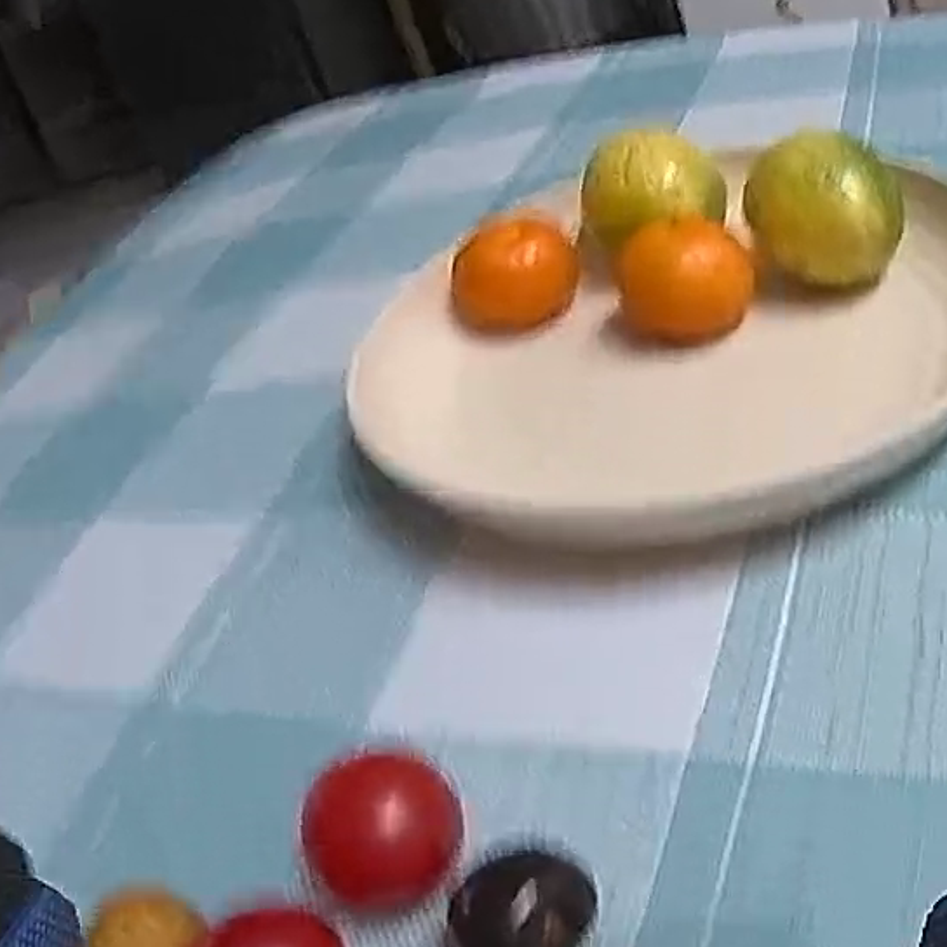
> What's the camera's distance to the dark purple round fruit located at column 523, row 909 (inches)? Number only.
7.3
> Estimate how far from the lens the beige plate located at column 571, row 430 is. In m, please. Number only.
0.310
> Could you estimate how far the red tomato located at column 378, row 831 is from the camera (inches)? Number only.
7.8
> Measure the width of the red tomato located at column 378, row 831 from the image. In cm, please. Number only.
3.1
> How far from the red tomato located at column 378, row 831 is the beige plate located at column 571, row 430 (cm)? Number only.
15.2
